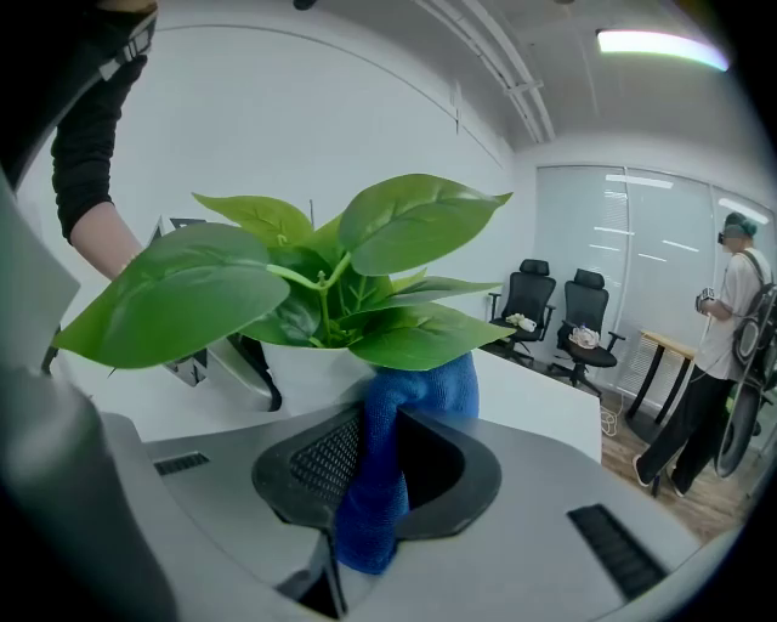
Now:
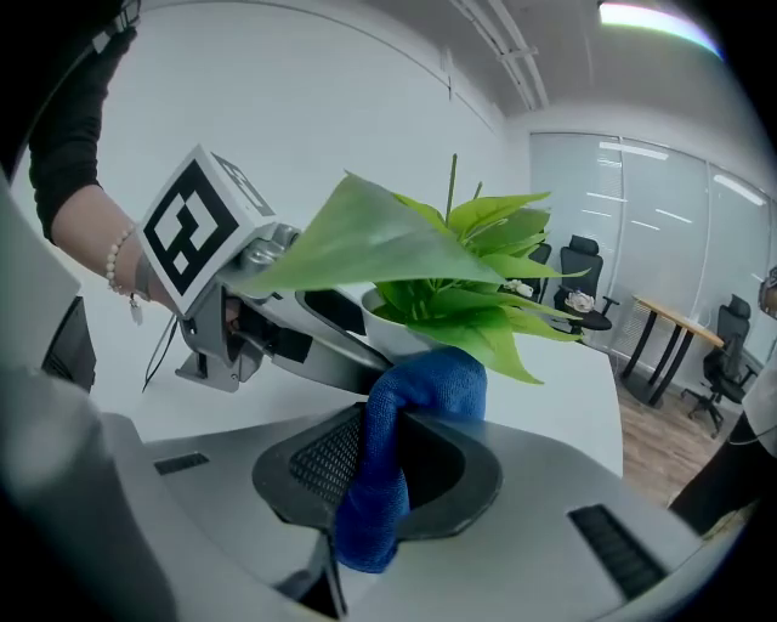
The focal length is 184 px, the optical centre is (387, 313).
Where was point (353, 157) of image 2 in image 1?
[356, 184]
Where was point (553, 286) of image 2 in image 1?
[556, 321]
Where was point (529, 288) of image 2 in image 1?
[532, 323]
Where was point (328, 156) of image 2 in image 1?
[332, 181]
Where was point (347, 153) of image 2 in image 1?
[351, 180]
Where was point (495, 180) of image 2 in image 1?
[501, 213]
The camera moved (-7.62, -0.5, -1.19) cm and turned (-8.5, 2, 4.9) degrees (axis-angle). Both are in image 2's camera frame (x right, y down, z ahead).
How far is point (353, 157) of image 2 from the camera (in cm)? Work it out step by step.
In image 1: (356, 184)
Lens distortion: too large to triangulate
Depth ≈ 67.2 cm
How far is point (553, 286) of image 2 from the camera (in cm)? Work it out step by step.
In image 1: (556, 321)
Lens distortion: too large to triangulate
Depth ≈ 164.3 cm
